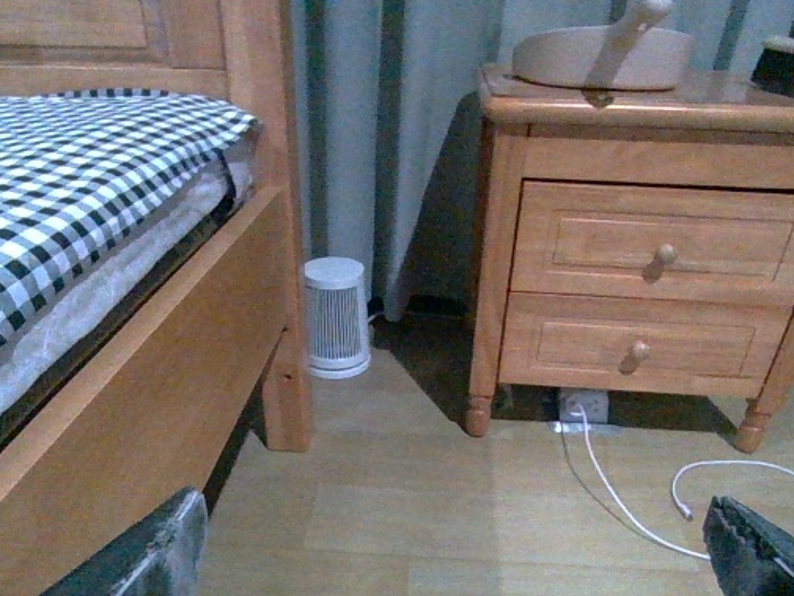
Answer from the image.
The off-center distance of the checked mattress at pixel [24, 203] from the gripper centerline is 22.8 centimeters left.
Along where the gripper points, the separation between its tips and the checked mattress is 29.1 centimeters.
